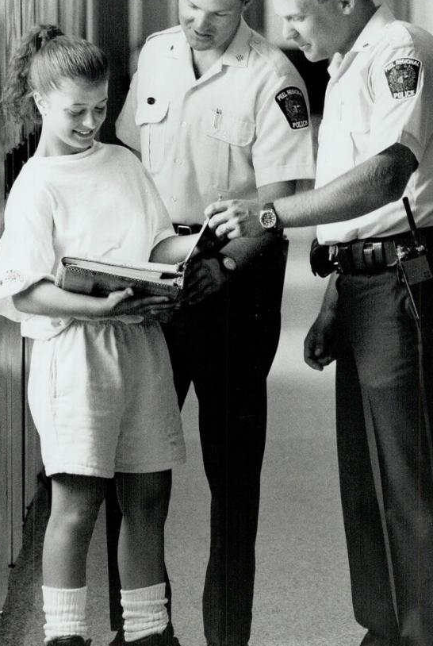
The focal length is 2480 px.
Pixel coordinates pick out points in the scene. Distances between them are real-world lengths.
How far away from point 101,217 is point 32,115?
0.79ft

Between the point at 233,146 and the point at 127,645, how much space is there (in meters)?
1.05

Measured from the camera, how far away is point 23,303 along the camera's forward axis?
15.6 feet

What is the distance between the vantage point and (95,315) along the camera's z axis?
15.4ft

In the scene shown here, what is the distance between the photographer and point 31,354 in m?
5.39

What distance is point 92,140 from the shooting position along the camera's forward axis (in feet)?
15.6

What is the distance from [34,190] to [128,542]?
80cm

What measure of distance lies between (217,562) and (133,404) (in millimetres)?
452

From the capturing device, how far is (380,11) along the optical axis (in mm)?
4686

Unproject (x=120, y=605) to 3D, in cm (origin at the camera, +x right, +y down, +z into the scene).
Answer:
(-20, 59, 516)

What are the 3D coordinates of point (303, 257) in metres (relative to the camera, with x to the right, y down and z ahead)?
(0.17, -0.13, 4.88)

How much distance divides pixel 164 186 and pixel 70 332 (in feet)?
1.18

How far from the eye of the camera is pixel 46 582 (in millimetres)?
4985

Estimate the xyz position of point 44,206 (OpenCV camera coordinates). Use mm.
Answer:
(-327, -220, 4703)

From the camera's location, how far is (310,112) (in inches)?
191

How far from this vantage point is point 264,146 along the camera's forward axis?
4.88m

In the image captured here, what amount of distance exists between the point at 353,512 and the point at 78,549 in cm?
59

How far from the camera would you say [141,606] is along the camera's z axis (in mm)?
5077
